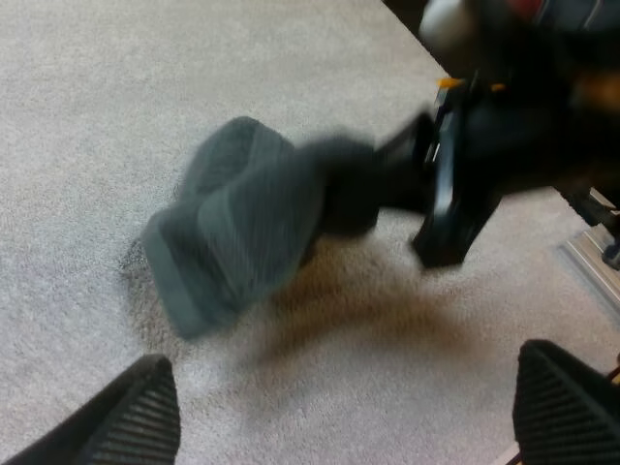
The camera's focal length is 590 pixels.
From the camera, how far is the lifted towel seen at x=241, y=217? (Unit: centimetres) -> 31
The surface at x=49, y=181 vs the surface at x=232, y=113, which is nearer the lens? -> surface at x=49, y=181
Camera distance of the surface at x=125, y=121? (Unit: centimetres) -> 51
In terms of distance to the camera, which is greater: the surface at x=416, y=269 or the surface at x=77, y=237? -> surface at x=416, y=269
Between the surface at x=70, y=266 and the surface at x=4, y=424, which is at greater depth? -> surface at x=70, y=266
